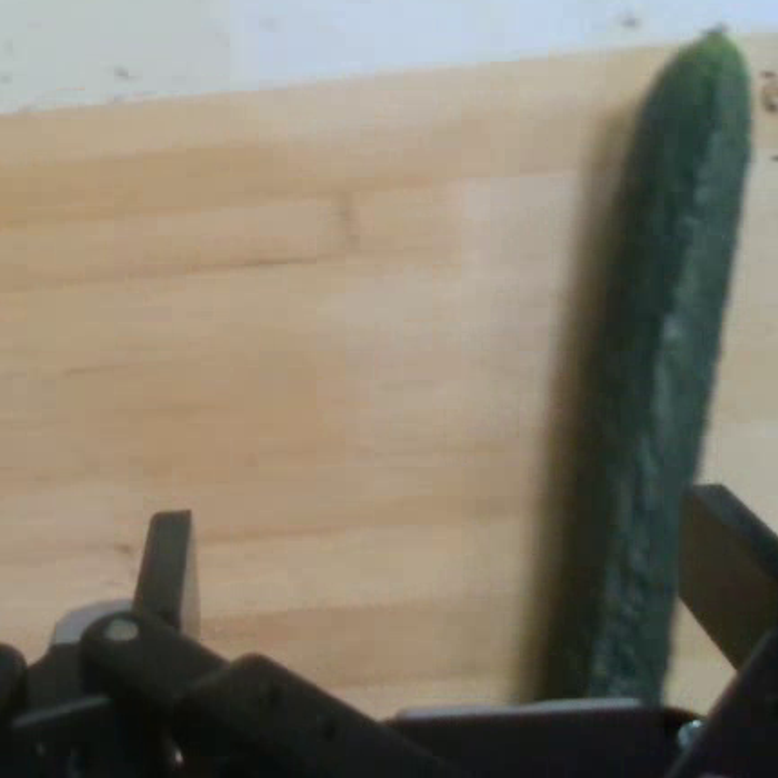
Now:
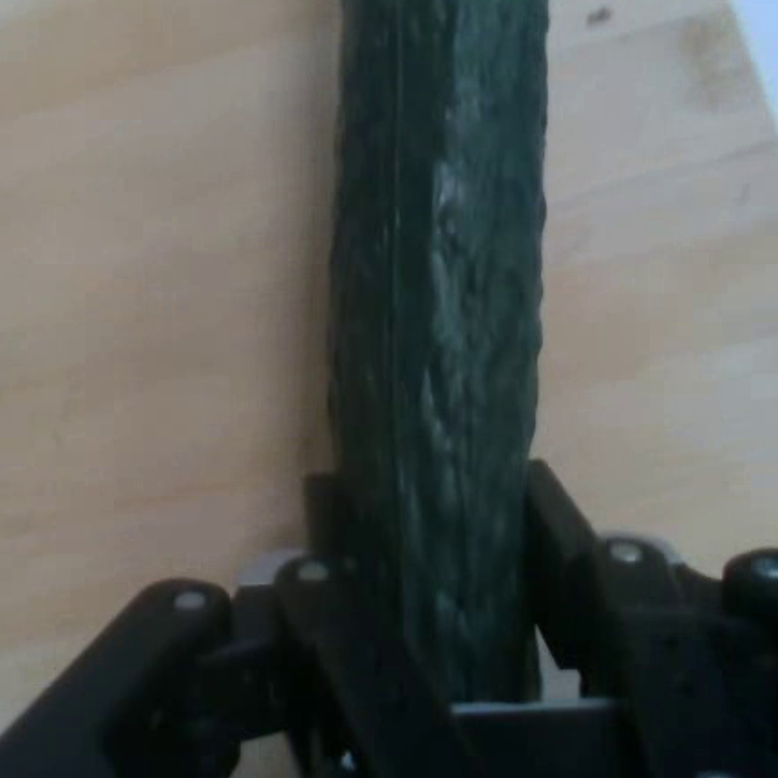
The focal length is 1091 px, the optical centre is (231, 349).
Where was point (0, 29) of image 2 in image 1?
[385, 130]
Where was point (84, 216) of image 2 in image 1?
[429, 262]
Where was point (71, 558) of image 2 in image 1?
[399, 482]
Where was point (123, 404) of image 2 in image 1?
[444, 389]
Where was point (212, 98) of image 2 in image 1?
[525, 200]
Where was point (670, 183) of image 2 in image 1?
out of view
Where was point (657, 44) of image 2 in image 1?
out of view
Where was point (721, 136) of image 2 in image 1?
out of view
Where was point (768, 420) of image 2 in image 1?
out of view
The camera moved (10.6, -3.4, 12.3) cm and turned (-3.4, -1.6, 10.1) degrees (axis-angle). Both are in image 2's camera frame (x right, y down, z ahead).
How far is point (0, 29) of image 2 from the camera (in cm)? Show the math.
Same point in image 1: (385, 130)
Lens distortion: small
Corrected for the turn = (385, 130) rotated by (3.4, 1.6, -10.1) degrees = (371, 34)
Disparity in x = 371 - 0 = 371 px
Pixels from centre = 371 - 231 = 140 px
Depth = (focal length * move right - pixels from centre * move ahead) / disparity = (1091 * 10.6 - 140 * 12.3) / 371 = (11564.6 - 1722) / 371 = 9842.6 / 371 = 26.5 cm
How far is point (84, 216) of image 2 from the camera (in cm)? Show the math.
Same point in image 1: (429, 262)
Lens distortion: small
Corrected for the turn = (429, 262) rotated by (3.4, 1.6, -10.1) degrees = (438, 160)
Disparity in x = 438 - 84 = 354 px
Pixels from centre = 438 - 231 = 207 px
Depth = (focal length * move right - pixels from centre * move ahead) / disparity = (1091 * 10.6 - 207 * 12.3) / 354 = (11564.6 - 2546.1) / 354 = 9018.5 / 354 = 25.5 cm
